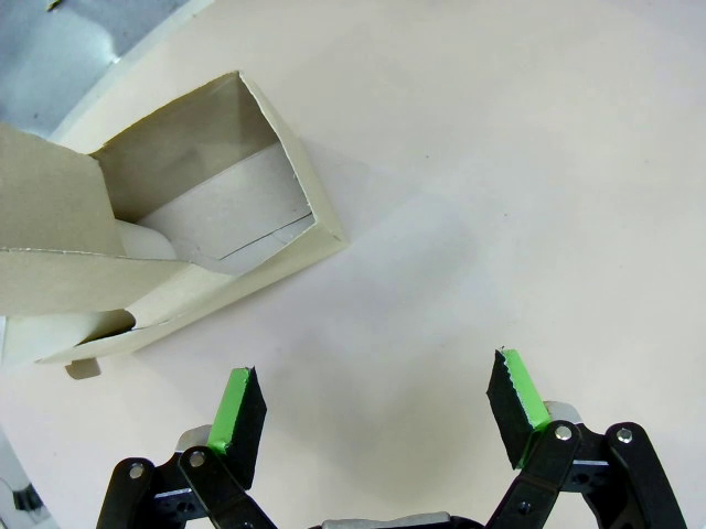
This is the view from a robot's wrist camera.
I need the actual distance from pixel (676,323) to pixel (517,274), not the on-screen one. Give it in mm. 127 millimetres
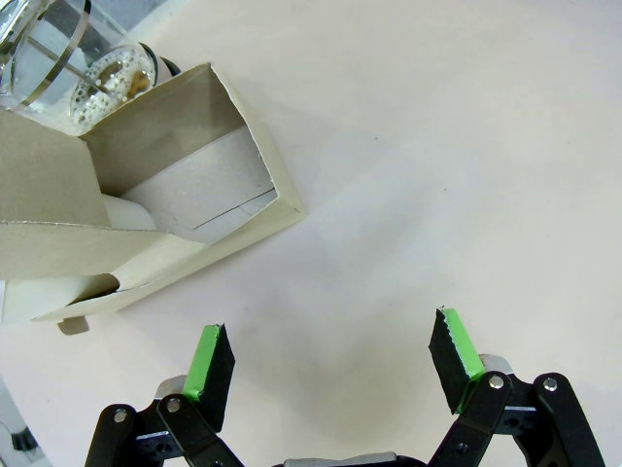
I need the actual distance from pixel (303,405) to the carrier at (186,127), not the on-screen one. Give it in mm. 205 millimetres
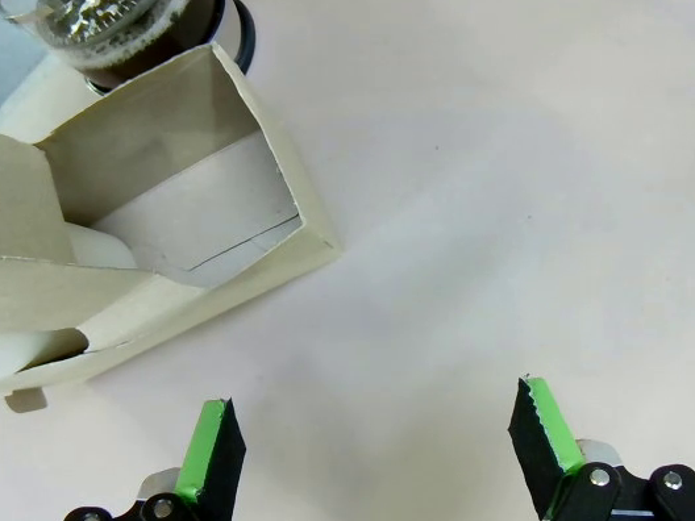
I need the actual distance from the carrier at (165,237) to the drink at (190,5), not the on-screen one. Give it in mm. 125 millimetres
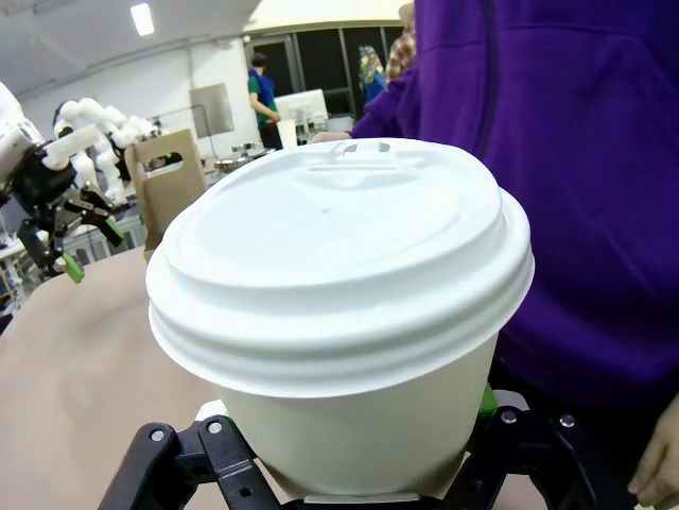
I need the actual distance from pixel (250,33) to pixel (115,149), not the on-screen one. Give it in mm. 4114 millimetres
